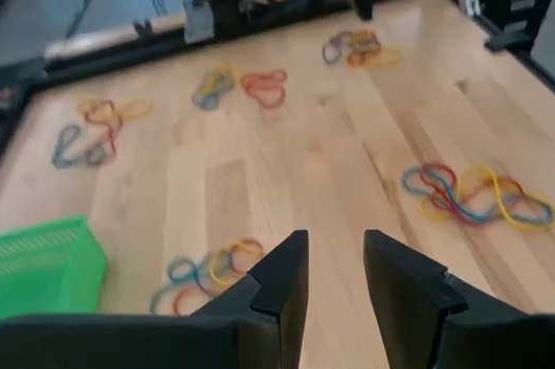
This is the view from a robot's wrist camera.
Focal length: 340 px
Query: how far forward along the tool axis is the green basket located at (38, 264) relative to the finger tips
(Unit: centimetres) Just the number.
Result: 20
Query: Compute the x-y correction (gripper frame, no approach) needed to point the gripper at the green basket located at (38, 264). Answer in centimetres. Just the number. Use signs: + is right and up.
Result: (-29, -13)
